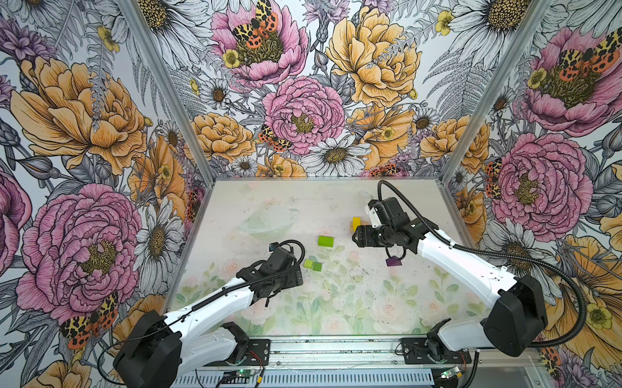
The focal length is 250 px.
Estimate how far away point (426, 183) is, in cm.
124.2
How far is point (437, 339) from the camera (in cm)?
65.8
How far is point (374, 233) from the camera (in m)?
0.737
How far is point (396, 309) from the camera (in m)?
0.842
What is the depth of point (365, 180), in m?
1.272
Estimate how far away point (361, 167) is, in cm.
123.6
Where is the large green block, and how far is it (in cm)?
(324, 241), 101.7 cm
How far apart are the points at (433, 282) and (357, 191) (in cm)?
51.3
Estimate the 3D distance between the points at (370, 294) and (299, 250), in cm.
31.5
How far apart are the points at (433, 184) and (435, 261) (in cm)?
78.1
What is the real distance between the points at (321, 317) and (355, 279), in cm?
18.3
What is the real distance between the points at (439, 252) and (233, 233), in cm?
80.2
